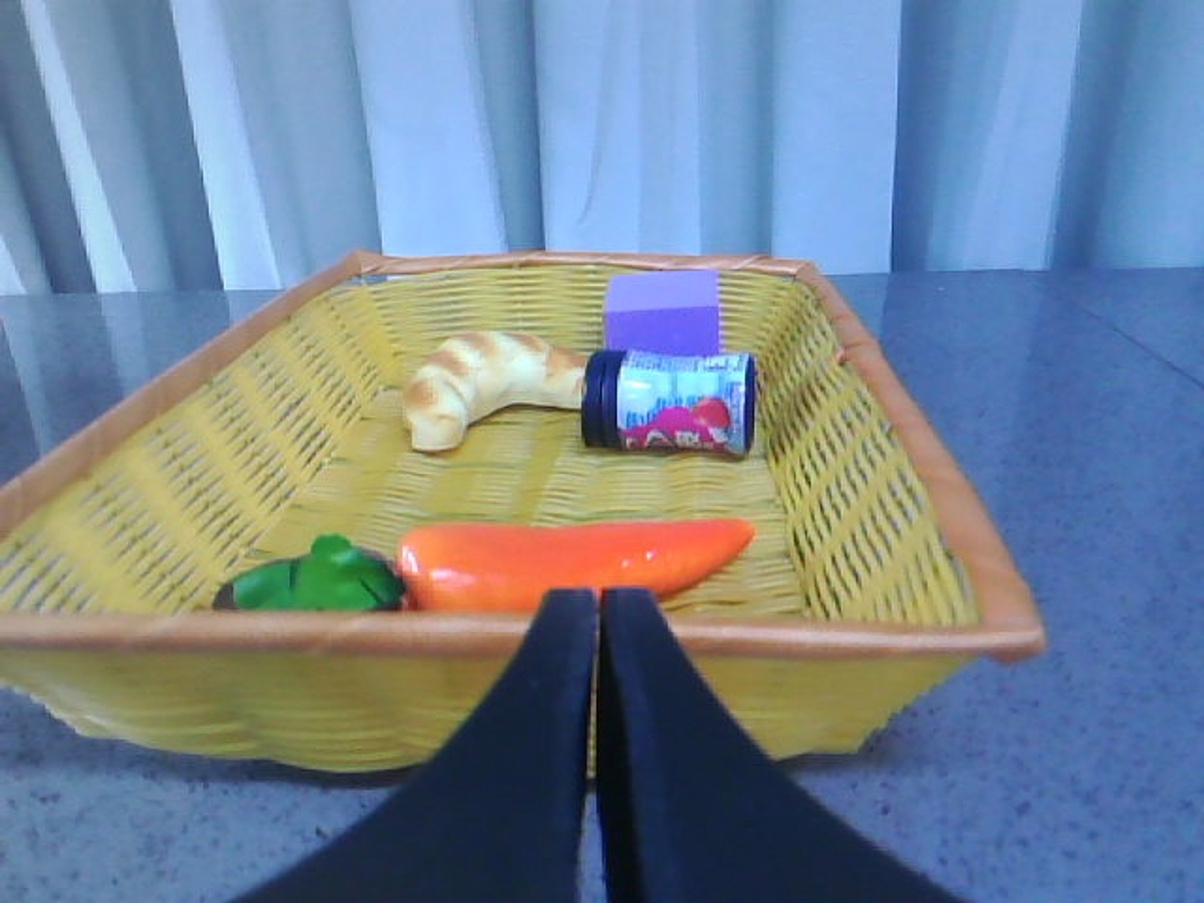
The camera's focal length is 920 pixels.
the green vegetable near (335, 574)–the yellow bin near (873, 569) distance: 16.4cm.
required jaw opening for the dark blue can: 4.3cm.
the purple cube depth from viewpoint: 45.9cm.
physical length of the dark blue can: 7.9cm.
